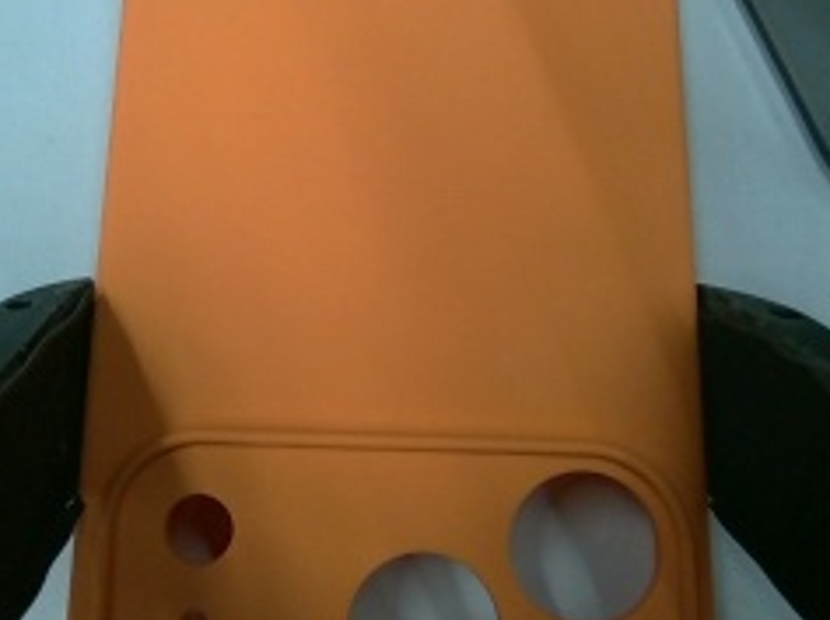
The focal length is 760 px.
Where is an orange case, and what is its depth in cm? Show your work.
Location: (397, 313)
Endpoints: (99, 266), (691, 266)
Size in pixels = 691 − 99 = 592 px
Real size ≈ 6.4 cm
Depth = focal length × real size ÷ size in pixels = 760 × 6.4 ÷ 592 = 8.2 cm
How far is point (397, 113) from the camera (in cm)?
8.5
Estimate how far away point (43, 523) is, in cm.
7.1
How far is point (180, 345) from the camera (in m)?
0.081
